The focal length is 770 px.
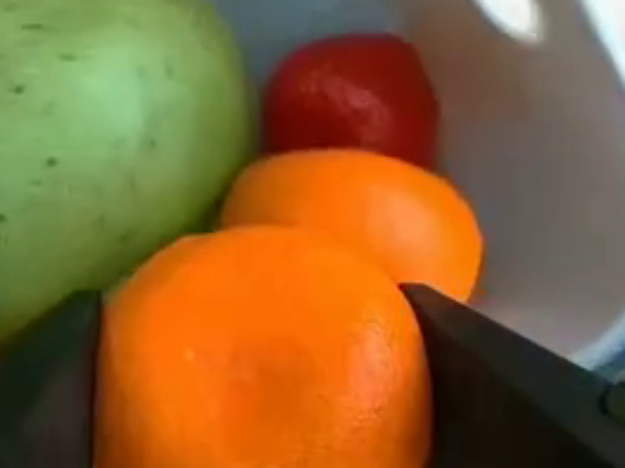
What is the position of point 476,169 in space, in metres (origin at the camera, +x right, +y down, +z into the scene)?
(0.031, -0.013, 0.159)

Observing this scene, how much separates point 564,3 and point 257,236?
0.057m

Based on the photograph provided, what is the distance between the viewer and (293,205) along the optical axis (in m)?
0.110

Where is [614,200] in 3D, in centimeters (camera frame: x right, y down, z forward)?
(4.4, -0.5, 12.2)

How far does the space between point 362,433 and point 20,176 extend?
54mm

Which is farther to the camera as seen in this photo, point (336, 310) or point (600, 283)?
point (600, 283)

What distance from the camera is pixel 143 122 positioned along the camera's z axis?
0.106m

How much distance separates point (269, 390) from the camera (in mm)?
85

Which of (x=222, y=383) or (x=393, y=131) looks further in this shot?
(x=393, y=131)

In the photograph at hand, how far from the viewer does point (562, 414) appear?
0.244 ft

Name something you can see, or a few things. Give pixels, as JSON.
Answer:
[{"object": "clear tub", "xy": [552, 134]}]

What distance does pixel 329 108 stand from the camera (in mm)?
148

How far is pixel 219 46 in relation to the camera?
118mm

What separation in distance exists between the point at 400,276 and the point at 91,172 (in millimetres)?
45

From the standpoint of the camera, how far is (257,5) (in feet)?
0.551

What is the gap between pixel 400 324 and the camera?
0.092m

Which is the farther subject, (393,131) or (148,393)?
(393,131)
